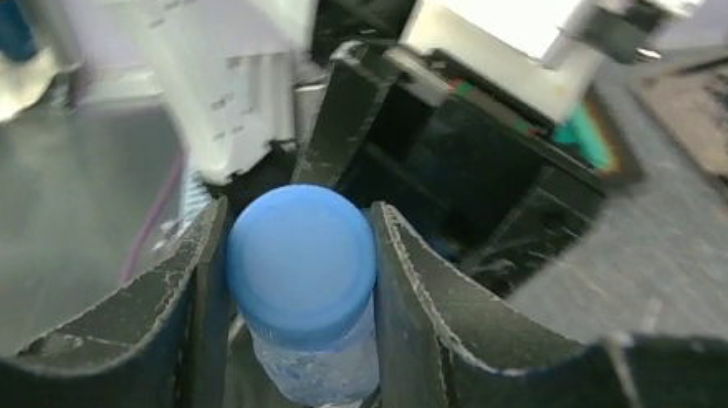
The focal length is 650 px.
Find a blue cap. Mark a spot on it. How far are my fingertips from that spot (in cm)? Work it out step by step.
Where the fingertips would meet: pixel (304, 220), depth ≈ 14.9 cm
Blue cap: pixel (300, 243), depth ≈ 13.3 cm
Ahead = object depth - fingertip depth = 13.3 - 14.9 = -1.6 cm
Right of the fingertips ≈ -0.1 cm
Down from the fingertips ≈ 0.3 cm
Straight-line distance = √(ahead² + right² + down²) = √((-1.6)² + (-0.1)² + 0.3²) = 1.6 cm
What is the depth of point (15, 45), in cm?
88.7
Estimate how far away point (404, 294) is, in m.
0.096
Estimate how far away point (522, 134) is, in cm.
20.4
